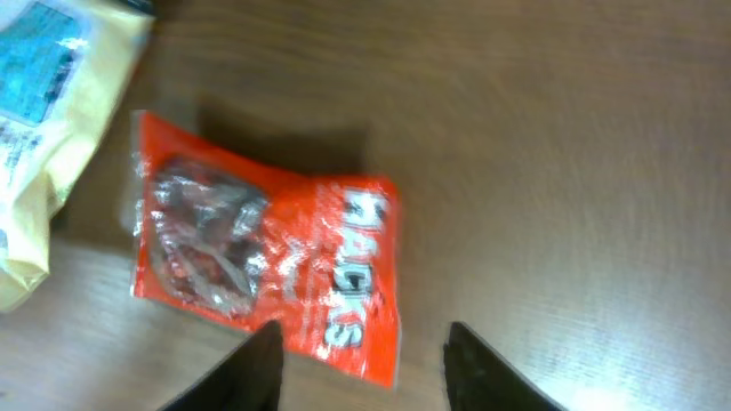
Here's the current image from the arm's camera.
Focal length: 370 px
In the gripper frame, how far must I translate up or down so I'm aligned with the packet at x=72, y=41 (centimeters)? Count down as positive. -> -6.9
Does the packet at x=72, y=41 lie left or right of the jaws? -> left
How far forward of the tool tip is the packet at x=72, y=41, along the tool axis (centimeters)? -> 12.8
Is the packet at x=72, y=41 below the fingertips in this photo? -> no
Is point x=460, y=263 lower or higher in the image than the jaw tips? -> higher
